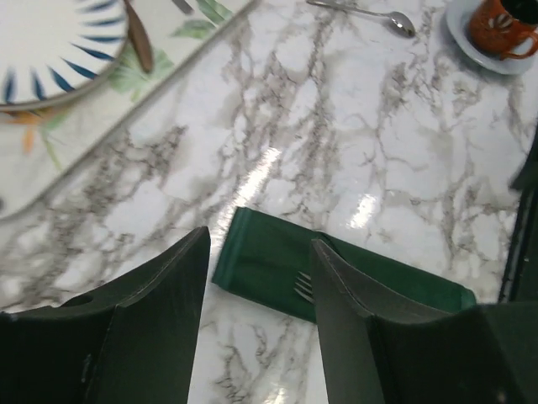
Tell me the distance between the camera and the napkin at 266,248. Report lengths in cm. -> 28.9 centimeters, roughly.
How far do the fingertips need to slide left or right to match up with the napkin at 266,248, in cm? -> That's 0.2 centimeters right.
